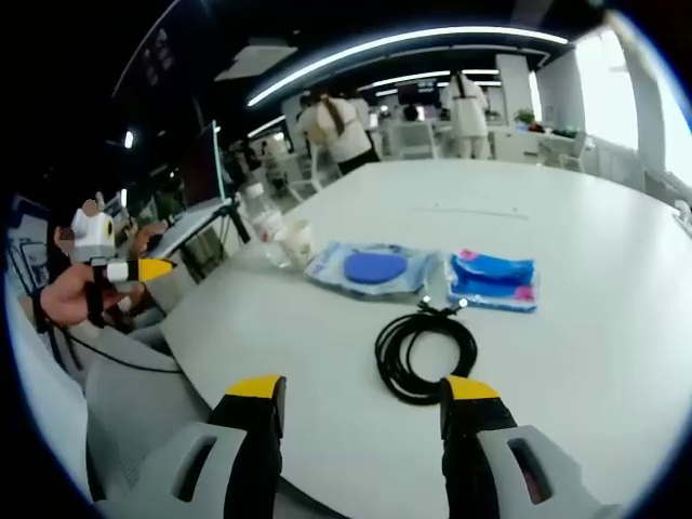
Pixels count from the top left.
<question>How far apart, point to point, are the spot at pixel (282, 171) and the spot at pixel (514, 274) (millimetres)? Return JSON.</question>
<answer>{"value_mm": 3985}</answer>
<question>How far apart, point to point, are the spot at pixel (294, 323) and the spot at pixel (404, 361) (millimetres)? Return JSON.</question>
<answer>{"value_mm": 169}</answer>
<question>How far apart, point to point, are the spot at pixel (181, 395) and the spot at pixel (473, 101) (millimetres)? Return JSON.</question>
<answer>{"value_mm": 2958}</answer>
<question>Would you say the spot at pixel (473, 101) or the spot at pixel (514, 274) is farther from the camera? Return JSON.</question>
<answer>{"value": "spot at pixel (473, 101)"}</answer>
<question>Say the depth of the spot at pixel (541, 342). (Unit: millimetres) Return JSON.</question>
<answer>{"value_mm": 189}</answer>
<question>I'd like the distance from the camera to the spot at pixel (404, 361). (Unit: millimetres) Return JSON.</question>
<answer>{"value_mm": 230}</answer>
